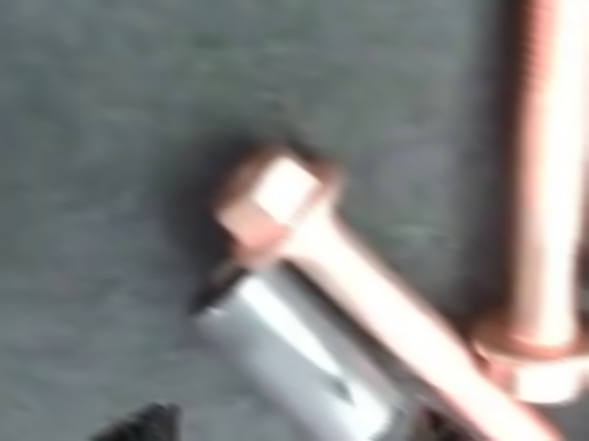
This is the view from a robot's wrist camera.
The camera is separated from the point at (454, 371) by 6 inches.
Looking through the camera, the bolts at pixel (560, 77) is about 6 inches away.
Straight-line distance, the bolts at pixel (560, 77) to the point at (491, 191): 1 inch.
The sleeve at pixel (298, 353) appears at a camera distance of 6 inches.
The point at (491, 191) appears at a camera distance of 6 inches.
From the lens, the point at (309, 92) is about 6 inches away.
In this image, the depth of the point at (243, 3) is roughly 6 inches.
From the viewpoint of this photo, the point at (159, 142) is 6 inches away.
